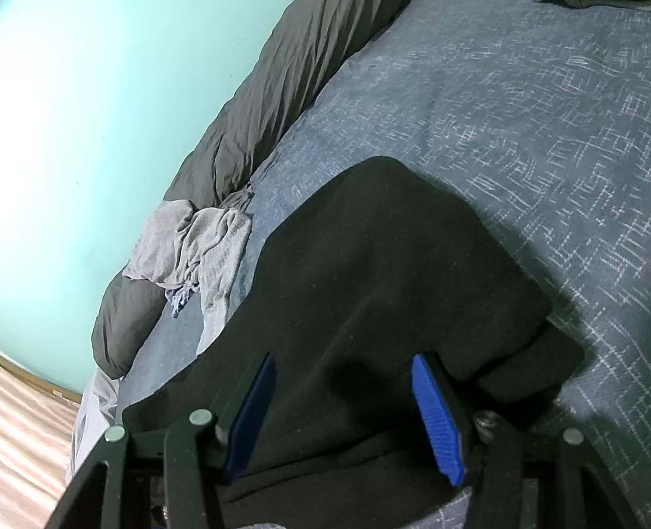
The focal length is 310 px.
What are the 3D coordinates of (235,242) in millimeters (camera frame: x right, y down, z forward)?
(-161, -40, 533)

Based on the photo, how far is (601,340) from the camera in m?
0.080

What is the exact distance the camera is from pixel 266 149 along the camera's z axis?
2.315 ft

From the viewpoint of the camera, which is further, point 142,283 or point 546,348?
point 142,283

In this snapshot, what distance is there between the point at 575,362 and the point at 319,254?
0.513 feet

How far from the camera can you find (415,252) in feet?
0.451

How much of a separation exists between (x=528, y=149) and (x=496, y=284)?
0.111 meters

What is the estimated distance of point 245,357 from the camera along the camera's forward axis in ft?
0.700

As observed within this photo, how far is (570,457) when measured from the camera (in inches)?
1.80

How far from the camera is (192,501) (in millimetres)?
44

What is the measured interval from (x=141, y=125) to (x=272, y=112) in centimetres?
60.4

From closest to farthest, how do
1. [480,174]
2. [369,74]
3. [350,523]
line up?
1. [350,523]
2. [480,174]
3. [369,74]

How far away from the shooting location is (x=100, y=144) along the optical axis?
0.869 meters

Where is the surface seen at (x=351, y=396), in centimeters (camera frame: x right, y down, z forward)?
(1.1, 5.9, 12.7)

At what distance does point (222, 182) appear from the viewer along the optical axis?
734 mm

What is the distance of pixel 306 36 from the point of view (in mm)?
597

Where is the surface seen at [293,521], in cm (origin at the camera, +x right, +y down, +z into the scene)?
(-2.0, 13.8, 12.2)

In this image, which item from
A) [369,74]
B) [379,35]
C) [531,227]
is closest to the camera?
[531,227]

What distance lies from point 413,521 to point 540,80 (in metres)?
0.292

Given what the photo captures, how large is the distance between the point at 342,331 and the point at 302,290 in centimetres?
5.1

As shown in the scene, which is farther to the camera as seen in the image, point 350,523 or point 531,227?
point 531,227

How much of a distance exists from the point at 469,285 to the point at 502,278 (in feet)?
0.045
